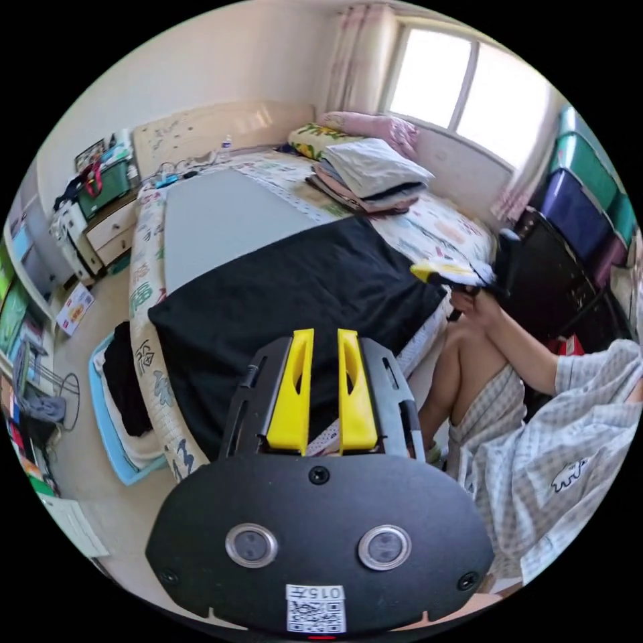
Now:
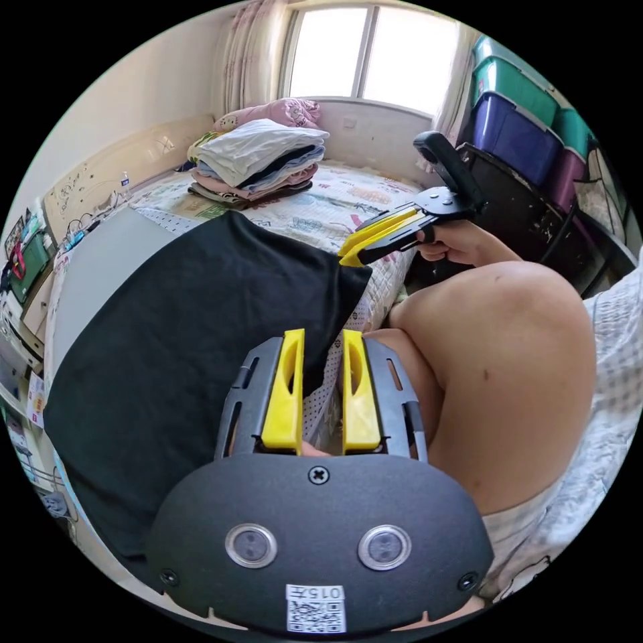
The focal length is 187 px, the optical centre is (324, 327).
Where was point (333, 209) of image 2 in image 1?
[424, 239]
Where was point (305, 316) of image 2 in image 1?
[417, 306]
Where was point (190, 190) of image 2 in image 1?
[308, 180]
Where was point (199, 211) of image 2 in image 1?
[322, 204]
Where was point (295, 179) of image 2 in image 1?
[401, 204]
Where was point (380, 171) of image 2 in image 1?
[458, 205]
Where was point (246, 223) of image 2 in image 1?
[374, 234]
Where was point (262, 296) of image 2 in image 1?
[393, 288]
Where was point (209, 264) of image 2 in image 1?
[355, 255]
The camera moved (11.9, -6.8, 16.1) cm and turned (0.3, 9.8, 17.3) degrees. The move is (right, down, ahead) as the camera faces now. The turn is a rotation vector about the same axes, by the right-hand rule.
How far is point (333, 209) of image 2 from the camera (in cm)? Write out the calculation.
In image 1: (424, 239)
Lens distortion: too large to triangulate
Depth ≈ 43.0 cm
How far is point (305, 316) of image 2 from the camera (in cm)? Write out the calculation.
In image 1: (417, 306)
Lens distortion: too large to triangulate
Depth ≈ 19.5 cm
